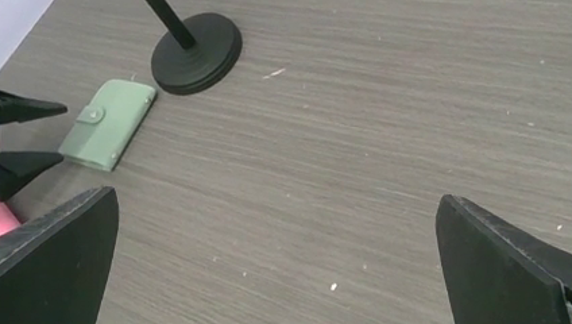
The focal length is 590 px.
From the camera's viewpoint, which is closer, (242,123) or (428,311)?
(428,311)

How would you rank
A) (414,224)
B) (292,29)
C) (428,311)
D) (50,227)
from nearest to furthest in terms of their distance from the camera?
(50,227), (428,311), (414,224), (292,29)

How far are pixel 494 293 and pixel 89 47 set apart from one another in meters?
0.716

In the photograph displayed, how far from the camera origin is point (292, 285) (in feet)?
1.565

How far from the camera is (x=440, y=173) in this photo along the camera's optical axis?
1.566 feet

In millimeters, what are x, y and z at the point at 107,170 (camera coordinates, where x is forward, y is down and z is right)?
(614, 9, -188)

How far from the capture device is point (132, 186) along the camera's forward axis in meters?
0.594

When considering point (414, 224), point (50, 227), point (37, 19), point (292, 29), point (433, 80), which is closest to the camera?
point (50, 227)

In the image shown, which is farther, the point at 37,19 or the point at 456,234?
the point at 37,19

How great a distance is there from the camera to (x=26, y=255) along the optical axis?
0.100m

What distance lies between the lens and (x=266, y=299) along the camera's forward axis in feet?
1.573

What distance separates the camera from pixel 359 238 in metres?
0.476

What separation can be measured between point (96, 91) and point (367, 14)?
332mm

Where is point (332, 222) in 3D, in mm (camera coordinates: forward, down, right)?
(492, 50, 39)

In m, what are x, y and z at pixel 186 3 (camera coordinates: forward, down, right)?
(0.714, -0.196, -0.123)

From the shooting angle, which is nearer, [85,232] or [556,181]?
[85,232]

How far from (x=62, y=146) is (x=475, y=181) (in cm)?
44.3

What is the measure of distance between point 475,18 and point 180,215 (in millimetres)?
334

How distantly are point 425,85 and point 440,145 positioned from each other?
0.214 ft

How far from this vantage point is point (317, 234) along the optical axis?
1.613 feet

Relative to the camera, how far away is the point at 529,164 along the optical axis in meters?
0.454

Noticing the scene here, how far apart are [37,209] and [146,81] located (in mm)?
184

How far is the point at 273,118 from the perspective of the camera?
571mm
